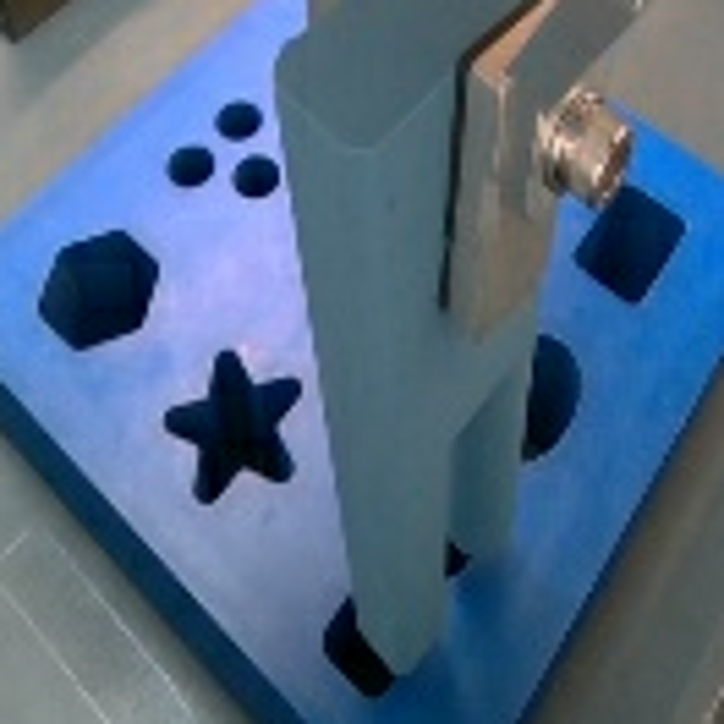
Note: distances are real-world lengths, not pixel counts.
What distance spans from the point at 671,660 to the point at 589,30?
0.228m

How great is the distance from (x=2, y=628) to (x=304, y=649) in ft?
0.405

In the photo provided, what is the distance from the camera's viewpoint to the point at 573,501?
0.883 ft

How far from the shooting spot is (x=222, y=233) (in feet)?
1.055

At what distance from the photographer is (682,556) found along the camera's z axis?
31.6cm

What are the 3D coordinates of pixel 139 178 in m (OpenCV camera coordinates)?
(-0.085, -0.053, 0.334)

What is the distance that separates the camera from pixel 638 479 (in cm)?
27.3

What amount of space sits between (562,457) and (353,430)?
135 mm

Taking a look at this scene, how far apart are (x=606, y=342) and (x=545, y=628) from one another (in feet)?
0.282

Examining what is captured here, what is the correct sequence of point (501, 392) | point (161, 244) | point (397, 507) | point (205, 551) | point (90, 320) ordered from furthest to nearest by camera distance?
point (90, 320), point (161, 244), point (205, 551), point (501, 392), point (397, 507)

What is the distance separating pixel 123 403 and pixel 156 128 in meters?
0.101

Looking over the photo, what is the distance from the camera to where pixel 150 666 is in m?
0.296

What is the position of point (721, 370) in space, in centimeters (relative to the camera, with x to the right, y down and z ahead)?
(13.8, 0.2, 32.6)

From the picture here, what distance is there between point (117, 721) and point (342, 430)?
16.7 cm

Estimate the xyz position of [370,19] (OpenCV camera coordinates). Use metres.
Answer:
(0.001, -0.037, 0.124)

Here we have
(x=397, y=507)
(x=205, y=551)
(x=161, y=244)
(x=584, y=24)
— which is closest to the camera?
(x=584, y=24)

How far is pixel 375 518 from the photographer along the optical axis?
0.176m

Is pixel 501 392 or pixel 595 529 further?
pixel 595 529

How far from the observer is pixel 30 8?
451mm

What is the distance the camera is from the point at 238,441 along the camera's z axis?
1.028ft

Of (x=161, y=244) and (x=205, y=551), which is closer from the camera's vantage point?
(x=205, y=551)

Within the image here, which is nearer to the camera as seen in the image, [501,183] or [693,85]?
[501,183]

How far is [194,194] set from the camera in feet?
1.084
